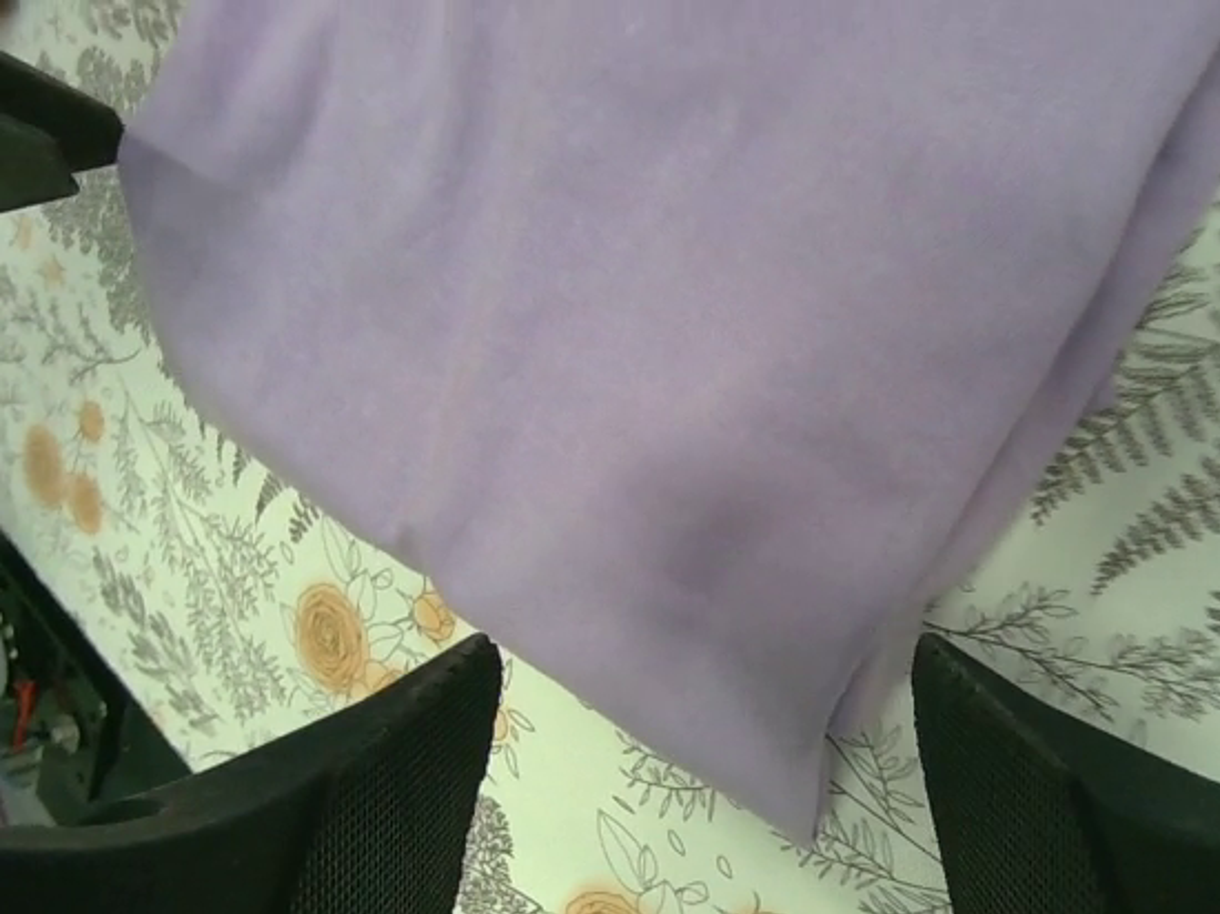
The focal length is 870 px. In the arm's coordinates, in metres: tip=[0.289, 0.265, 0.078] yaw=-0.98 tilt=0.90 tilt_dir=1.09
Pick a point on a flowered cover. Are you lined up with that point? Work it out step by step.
Flowered cover: at (1201, 588)
Going straight down, the gripper lands at: (822, 607)
Gap right in the picture ≈ 0.072 m
Gap up in the picture ≈ 0.009 m
Picture right, in the arm's axes = (cos(yaw), sin(yaw)) = (cos(-0.98), sin(-0.98)) = (0.557, -0.830)
Picture up, in the arm's axes = (-sin(yaw), cos(yaw)) = (0.830, 0.557)
Move = gap right × picture right + gap up × picture up = 0.072 × (0.557, -0.830) + 0.009 × (0.830, 0.557) = (0.048, -0.055) m
Goal = tip + move = (0.289, 0.265) + (0.048, -0.055) = (0.337, 0.210) m
Distance to move = √(0.048² + (-0.055)²) = 0.073 m
Lined up (within 0.02 m)? 0.073 ≥ 0.02, so no
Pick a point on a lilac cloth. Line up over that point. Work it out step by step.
Lilac cloth: at (682, 322)
Going straight down, the gripper lands at: (822, 607)
Gap right in the picture ≈ -0.030 m
Gap up in the picture ≈ 0.062 m
Picture right, in the arm's axes = (cos(yaw), sin(yaw)) = (cos(-0.98), sin(-0.98)) = (0.557, -0.830)
Picture up, in the arm's axes = (-sin(yaw), cos(yaw)) = (0.830, 0.557)
Move = gap right × picture right + gap up × picture up = -0.030 × (0.557, -0.830) + 0.062 × (0.830, 0.557) = (0.035, 0.059) m
Goal = tip + move = (0.289, 0.265) + (0.035, 0.059) = (0.324, 0.324) m
Distance to move = √(0.035² + 0.059²) = 0.069 m
Already lined up (within 0.02 m)? 0.069 ≥ 0.02, so no
